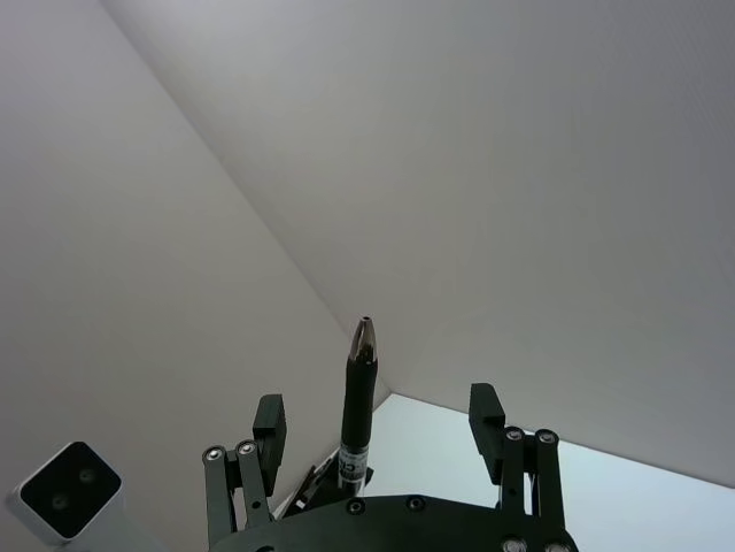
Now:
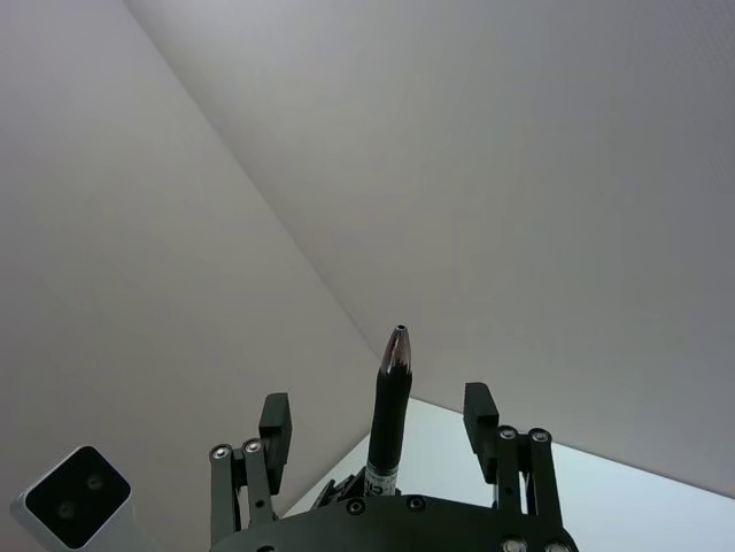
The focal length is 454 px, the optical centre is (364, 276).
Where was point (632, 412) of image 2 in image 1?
[608, 404]
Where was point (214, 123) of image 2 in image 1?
[203, 129]
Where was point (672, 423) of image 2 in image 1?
[645, 414]
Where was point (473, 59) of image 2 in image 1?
[447, 67]
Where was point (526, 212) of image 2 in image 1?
[502, 212]
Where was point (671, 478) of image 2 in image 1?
[647, 468]
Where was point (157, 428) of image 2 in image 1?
[150, 430]
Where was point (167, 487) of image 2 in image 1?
[160, 488]
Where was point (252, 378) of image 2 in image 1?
[243, 380]
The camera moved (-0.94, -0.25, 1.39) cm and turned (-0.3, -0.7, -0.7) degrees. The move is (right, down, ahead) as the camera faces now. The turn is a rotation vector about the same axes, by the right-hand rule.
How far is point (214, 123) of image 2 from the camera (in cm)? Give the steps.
Same point in image 1: (203, 129)
Lens distortion: small
With the camera's turn undone = (203, 129) rotated by (0.3, 0.7, 0.7) degrees = (211, 125)
Disparity in x = 211 - 214 = -3 px, too small to triangulate
Depth ≈ 79.5 cm
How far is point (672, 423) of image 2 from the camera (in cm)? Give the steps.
Same point in image 1: (645, 414)
Lens distortion: small
With the camera's turn undone = (645, 414) rotated by (0.3, 0.7, 0.7) degrees = (651, 416)
Disparity in x = 651 - 672 = -21 px
Pixels from centre = 651 - 364 = 287 px
Depth = (focal length · move right - pixels from centre · move ahead) / disparity = (454 · (-0.94) - 287 · 1.39) / (-21) = (-426.76 - 398.93) / (-21) = -825.69 / (-21) = 39.3 cm
